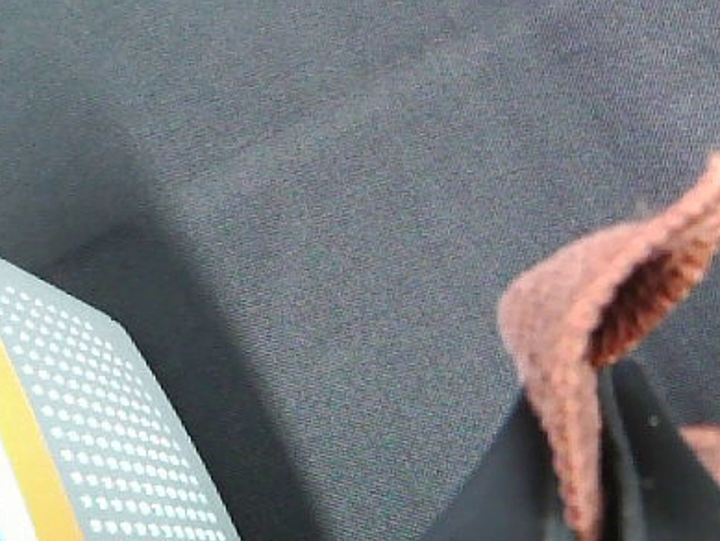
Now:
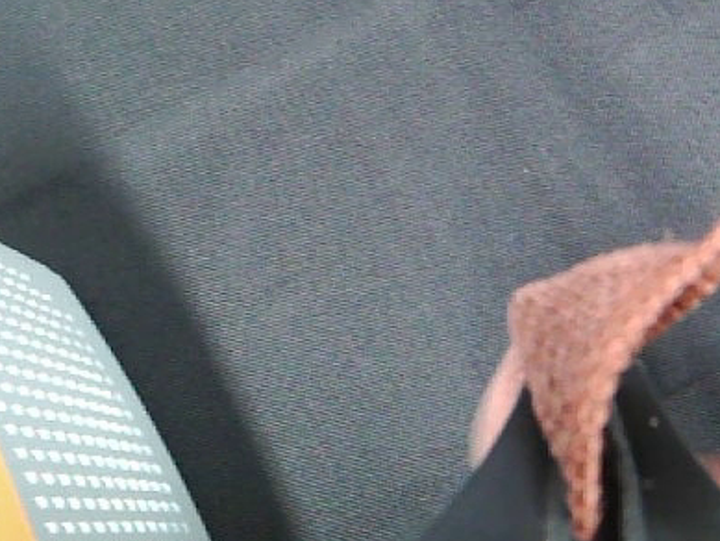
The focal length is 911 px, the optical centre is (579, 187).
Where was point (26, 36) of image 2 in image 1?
[92, 91]
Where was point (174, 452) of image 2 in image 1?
[227, 501]
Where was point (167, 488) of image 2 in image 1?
[221, 536]
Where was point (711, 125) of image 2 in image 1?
out of view
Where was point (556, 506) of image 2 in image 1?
on the gripper
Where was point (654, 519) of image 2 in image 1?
on the gripper
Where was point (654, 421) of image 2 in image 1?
on the gripper
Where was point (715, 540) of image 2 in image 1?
on the gripper
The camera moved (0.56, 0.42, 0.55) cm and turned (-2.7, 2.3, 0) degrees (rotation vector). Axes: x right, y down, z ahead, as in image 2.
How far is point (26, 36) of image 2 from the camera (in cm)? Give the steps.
Match in image 1: (92, 91)
Lens distortion: too large to triangulate
Depth: about 56.6 cm
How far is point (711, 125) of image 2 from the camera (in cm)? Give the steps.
Match in image 1: out of view, so can't triangulate
Depth: about 51.6 cm
